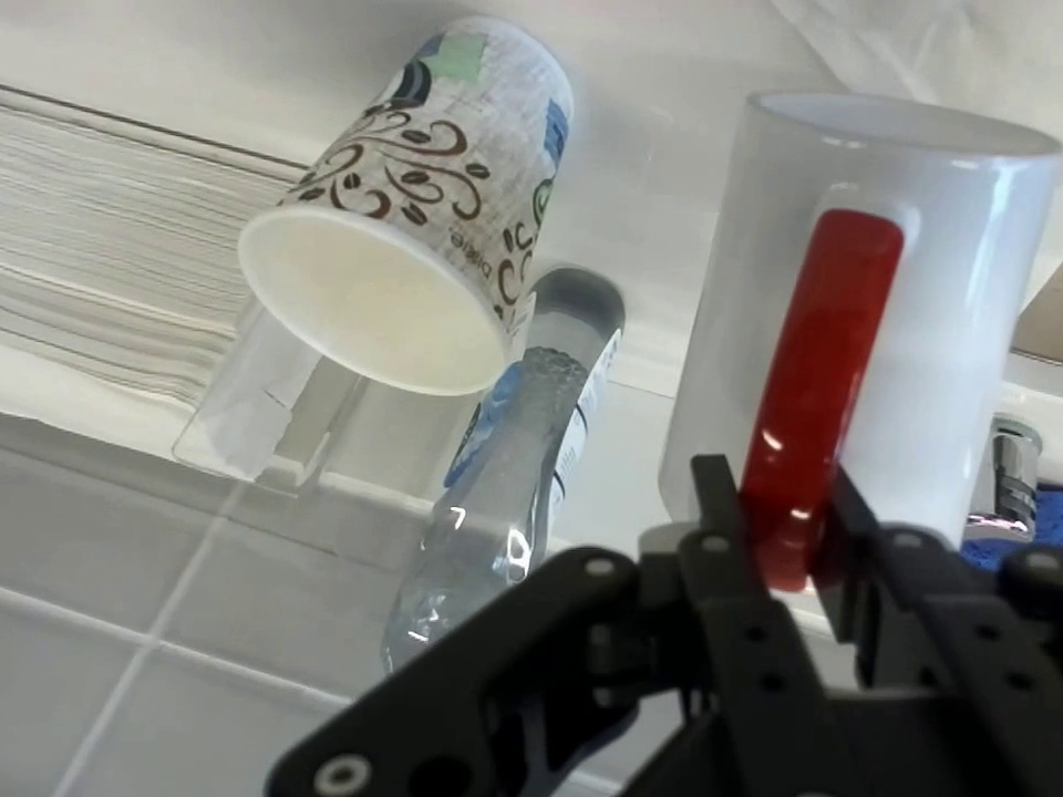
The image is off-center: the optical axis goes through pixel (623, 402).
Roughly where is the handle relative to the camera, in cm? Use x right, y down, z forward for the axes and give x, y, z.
4.1, -2.8, 14.1

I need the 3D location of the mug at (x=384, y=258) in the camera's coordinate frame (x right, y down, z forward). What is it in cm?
-6.8, -4.1, 23.1

